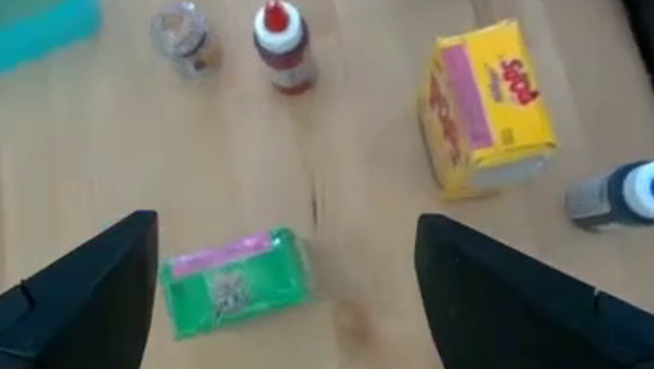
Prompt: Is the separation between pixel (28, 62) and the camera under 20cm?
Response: no

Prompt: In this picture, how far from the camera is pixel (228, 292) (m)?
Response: 0.298m

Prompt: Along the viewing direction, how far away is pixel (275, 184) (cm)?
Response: 43.1cm

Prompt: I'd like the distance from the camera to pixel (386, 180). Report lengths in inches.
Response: 16.8in

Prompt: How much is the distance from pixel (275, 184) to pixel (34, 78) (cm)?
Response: 21.6cm

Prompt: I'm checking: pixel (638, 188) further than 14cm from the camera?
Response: yes

